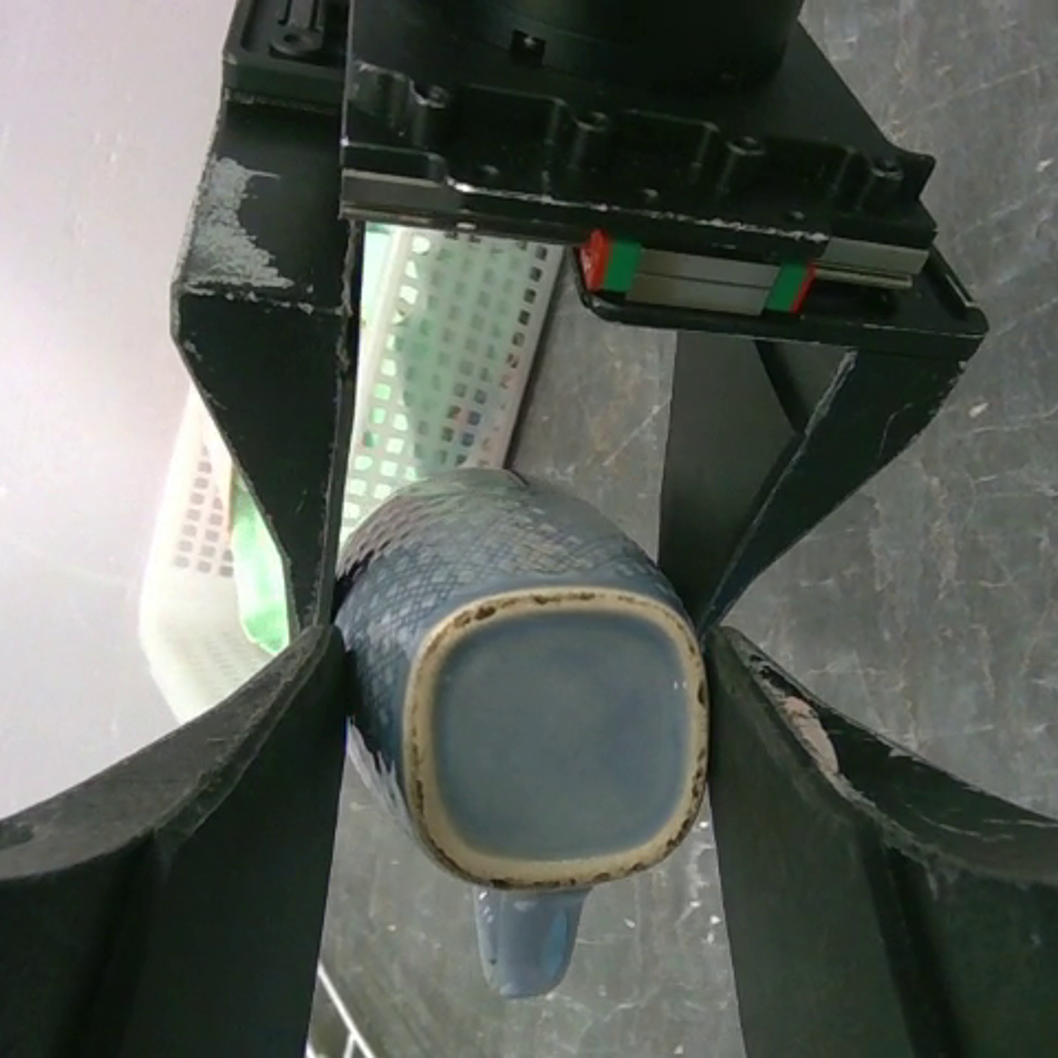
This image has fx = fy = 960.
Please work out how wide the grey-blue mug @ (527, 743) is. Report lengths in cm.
About 4.9 cm.
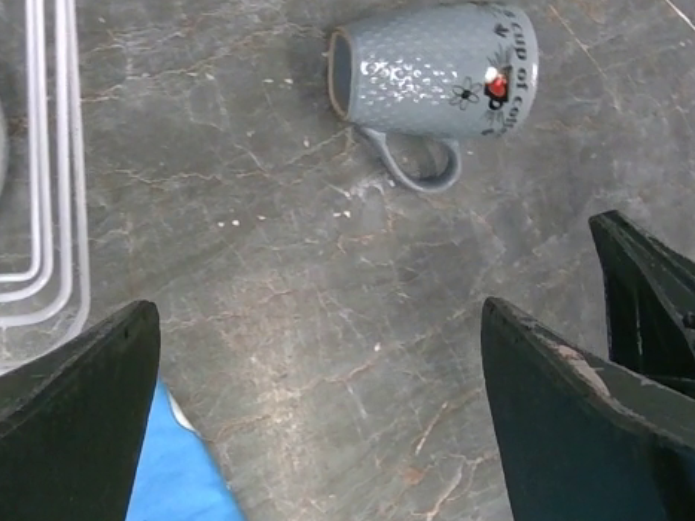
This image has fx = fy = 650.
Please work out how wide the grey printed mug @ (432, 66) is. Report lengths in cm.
About 9.4 cm.
